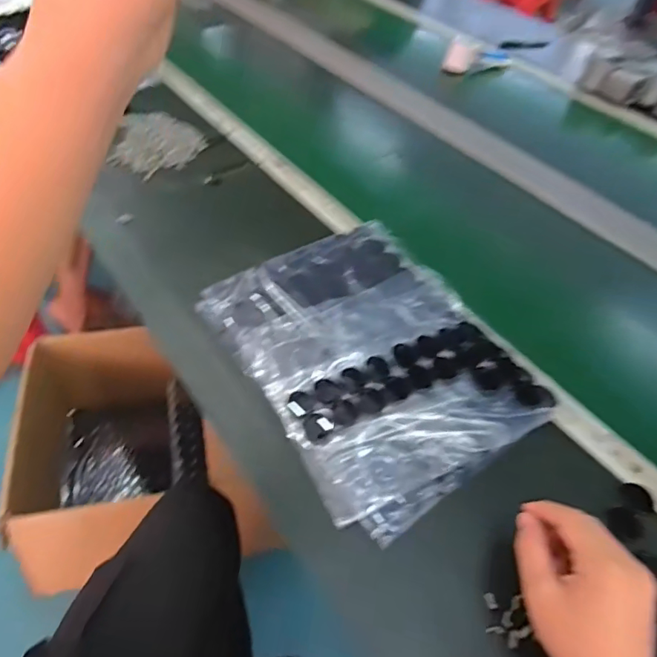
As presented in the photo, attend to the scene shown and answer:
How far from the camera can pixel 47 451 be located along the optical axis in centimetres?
109.7

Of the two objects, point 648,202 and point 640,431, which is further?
point 648,202

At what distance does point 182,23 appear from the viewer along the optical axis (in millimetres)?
1702

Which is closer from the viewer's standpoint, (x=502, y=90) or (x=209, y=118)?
(x=209, y=118)

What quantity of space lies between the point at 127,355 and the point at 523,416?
90.7 cm

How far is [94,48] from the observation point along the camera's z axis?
0.21 meters

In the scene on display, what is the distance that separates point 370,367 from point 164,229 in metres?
0.38

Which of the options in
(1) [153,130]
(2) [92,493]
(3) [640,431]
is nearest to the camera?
(1) [153,130]

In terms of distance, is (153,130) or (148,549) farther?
(153,130)

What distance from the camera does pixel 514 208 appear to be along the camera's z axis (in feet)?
3.81

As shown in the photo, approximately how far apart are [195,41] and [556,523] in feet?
6.29

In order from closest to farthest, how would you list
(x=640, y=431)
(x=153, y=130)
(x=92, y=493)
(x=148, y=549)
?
(x=148, y=549) → (x=153, y=130) → (x=640, y=431) → (x=92, y=493)

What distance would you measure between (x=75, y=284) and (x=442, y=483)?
3.318 ft

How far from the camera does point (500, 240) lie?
46.57 inches

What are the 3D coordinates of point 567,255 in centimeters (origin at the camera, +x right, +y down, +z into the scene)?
(48.8, -15.2, 107.2)

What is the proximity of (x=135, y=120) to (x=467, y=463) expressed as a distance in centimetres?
76.0

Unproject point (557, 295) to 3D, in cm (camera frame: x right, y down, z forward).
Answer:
(47.3, -7.1, 108.5)

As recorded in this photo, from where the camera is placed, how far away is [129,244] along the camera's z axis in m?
0.67

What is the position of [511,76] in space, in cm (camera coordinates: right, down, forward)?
(41.5, -58.1, 117.3)

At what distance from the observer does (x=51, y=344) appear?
41.58 inches

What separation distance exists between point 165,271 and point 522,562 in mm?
533

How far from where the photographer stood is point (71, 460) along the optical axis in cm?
112.1

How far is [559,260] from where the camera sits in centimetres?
108.4
